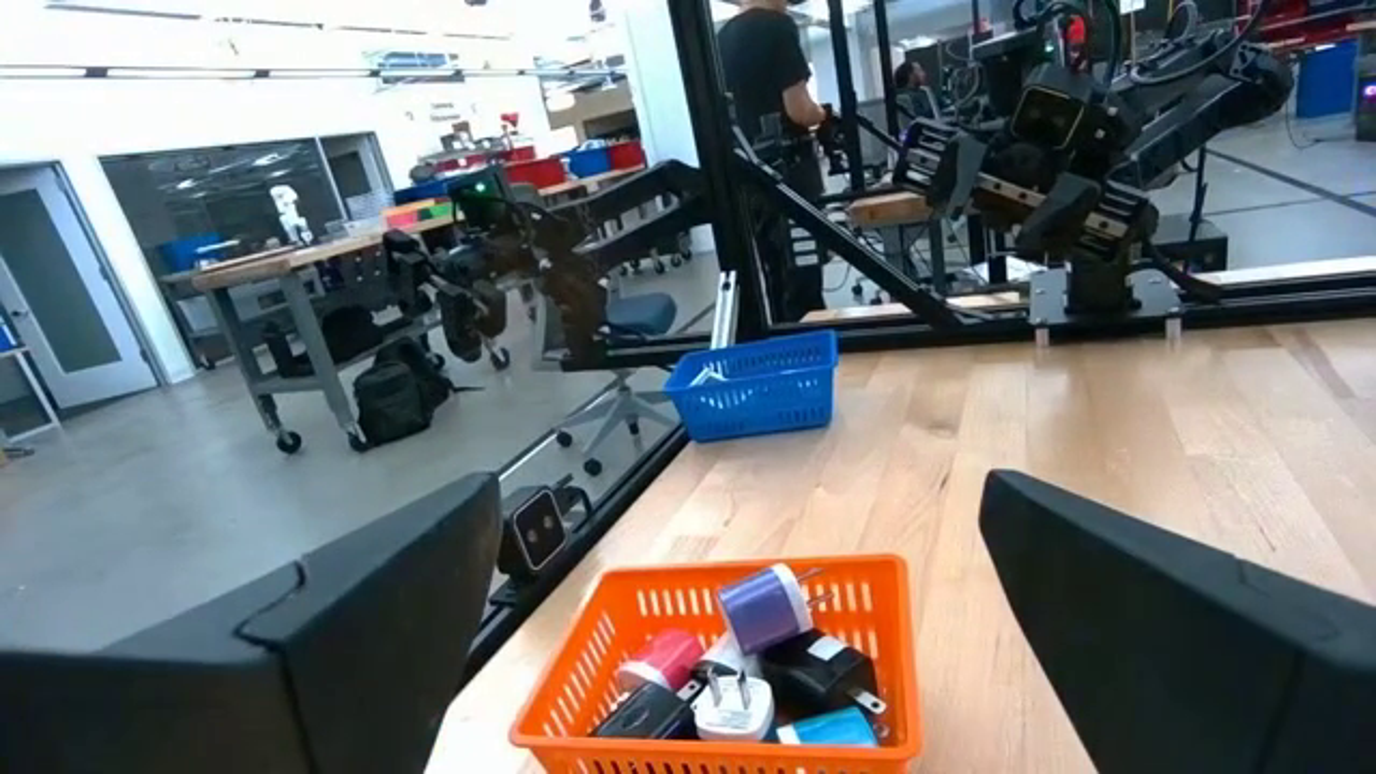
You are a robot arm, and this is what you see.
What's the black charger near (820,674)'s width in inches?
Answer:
For the black charger near (820,674), the width is 1.8 in.
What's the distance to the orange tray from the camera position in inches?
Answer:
Relative to the camera, the orange tray sits at a depth of 13.6 in.
